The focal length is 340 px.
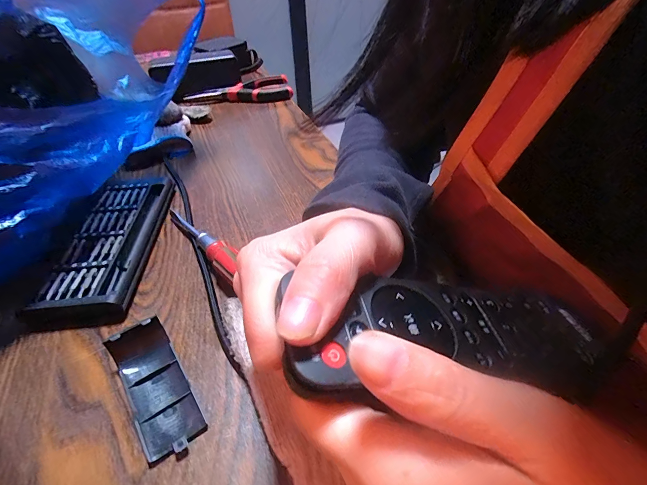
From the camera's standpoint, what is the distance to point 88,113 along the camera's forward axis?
240 millimetres

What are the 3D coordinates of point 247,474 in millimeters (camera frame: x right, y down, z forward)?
(-35, 108, 159)

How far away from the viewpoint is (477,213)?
0.20 metres

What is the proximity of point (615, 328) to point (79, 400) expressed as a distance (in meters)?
0.28

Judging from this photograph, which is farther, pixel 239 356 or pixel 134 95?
pixel 134 95

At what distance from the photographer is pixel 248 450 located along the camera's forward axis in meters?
0.17

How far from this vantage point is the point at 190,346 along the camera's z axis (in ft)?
0.69

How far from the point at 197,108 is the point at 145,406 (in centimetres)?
38.3

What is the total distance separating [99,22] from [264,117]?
20.4cm

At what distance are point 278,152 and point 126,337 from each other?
0.851 ft

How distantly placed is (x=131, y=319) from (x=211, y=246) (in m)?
0.07

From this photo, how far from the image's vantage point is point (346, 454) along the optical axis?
92 mm

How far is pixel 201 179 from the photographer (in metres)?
0.35

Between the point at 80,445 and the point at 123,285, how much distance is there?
0.10 metres

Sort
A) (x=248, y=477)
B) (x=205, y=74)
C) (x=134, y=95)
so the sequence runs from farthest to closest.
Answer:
(x=205, y=74)
(x=134, y=95)
(x=248, y=477)

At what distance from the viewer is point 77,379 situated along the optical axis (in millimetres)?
198

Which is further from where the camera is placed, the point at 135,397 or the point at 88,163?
the point at 88,163

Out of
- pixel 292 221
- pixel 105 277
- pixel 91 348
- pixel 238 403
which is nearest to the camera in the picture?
pixel 238 403

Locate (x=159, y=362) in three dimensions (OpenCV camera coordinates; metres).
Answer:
(-0.094, 0.069, 0.196)

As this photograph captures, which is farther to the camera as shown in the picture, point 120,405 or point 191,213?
point 191,213

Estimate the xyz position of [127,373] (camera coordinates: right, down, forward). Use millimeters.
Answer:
(-109, 72, 189)

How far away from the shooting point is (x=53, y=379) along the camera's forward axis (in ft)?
0.65

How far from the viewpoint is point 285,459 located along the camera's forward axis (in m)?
0.15
